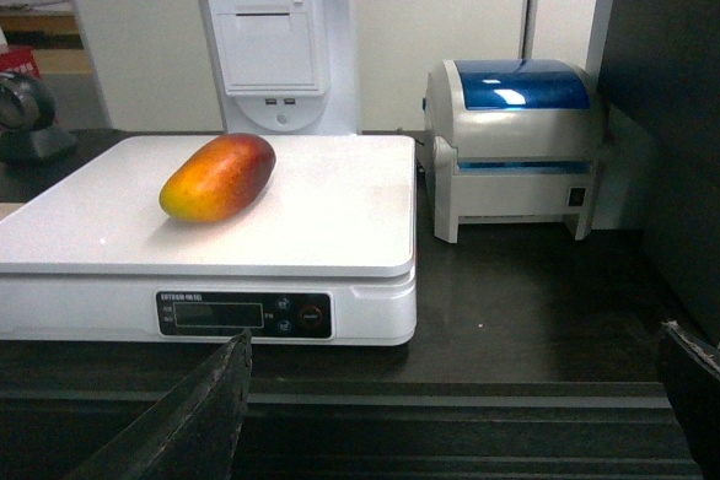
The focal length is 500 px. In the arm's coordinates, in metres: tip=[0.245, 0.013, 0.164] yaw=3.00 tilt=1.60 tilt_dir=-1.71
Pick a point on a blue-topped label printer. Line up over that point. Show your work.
Blue-topped label printer: at (515, 146)
Going straight down, the gripper lands: below the image
Error right in the image ≈ 0.098 m
Error up in the image ≈ 0.397 m
Image right, in the arm's axes = (cos(yaw), sin(yaw)) = (cos(3.00), sin(3.00)) = (-0.990, 0.141)
Image up, in the arm's axes = (-sin(yaw), cos(yaw)) = (-0.141, -0.990)
Move = error right · image right + error up · image up = 0.098 · (-0.990, 0.141) + 0.397 · (-0.141, -0.990) = (-0.153, -0.379) m
Goal = tip + move = (0.245, 0.013) + (-0.153, -0.379) = (0.092, -0.366) m
Distance to move = √((-0.153)² + (-0.379)²) = 0.409 m
Lined up before moving (within 0.02 m)? 0.409 ≥ 0.02, so no
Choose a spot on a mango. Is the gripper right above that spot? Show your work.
Mango: at (218, 177)
Going straight down, the gripper lands: below the image
Error right in the image ≈ -0.155 m
Error up in the image ≈ 0.281 m
Image right, in the arm's axes = (cos(yaw), sin(yaw)) = (cos(3.00), sin(3.00)) = (-0.990, 0.141)
Image up, in the arm's axes = (-sin(yaw), cos(yaw)) = (-0.141, -0.990)
Move = error right · image right + error up · image up = -0.155 · (-0.990, 0.141) + 0.281 · (-0.141, -0.990) = (0.114, -0.300) m
Goal = tip + move = (0.245, 0.013) + (0.114, -0.300) = (0.359, -0.287) m
Distance to move = √(0.114² + (-0.300)²) = 0.321 m
Lined up (within 0.02 m)? 0.321 ≥ 0.02, so no
